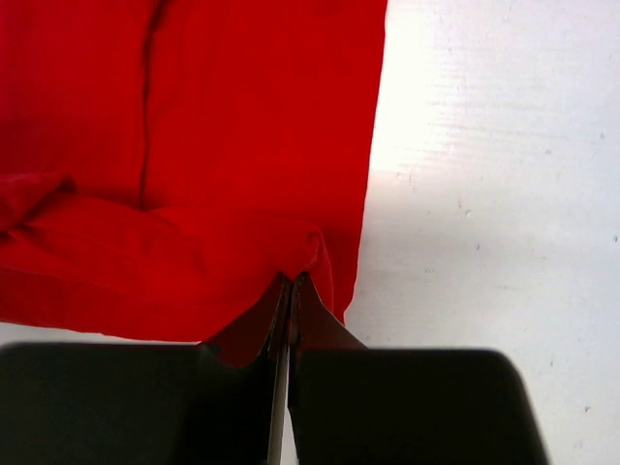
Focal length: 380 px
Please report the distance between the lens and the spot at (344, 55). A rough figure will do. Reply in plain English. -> 0.22 m from the camera.
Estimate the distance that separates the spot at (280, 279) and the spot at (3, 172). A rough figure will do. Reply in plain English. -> Best guess: 0.22 m.
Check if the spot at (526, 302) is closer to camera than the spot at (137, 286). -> no
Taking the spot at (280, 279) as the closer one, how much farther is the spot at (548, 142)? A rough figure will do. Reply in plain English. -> My estimate is 0.09 m.
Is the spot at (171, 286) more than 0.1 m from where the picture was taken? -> yes
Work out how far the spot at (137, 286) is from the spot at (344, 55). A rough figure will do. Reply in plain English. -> Looks like 0.17 m.
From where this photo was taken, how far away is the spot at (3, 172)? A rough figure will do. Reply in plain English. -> 0.24 m or so.
